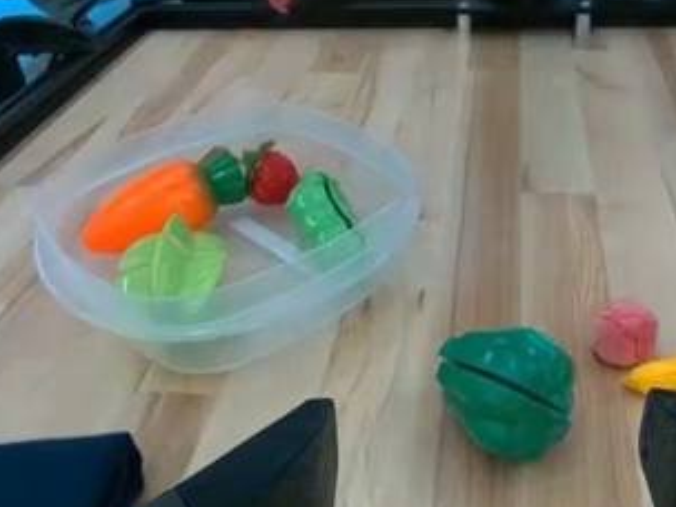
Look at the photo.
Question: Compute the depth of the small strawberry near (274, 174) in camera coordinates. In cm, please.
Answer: 42.0 cm

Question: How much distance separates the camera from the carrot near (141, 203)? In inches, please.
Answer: 15.3 in

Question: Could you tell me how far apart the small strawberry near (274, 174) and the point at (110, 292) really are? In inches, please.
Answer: 5.5 in

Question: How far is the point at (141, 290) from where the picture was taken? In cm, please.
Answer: 31.1 cm

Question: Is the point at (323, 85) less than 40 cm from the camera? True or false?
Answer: false

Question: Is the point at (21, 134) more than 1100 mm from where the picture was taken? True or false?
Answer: false

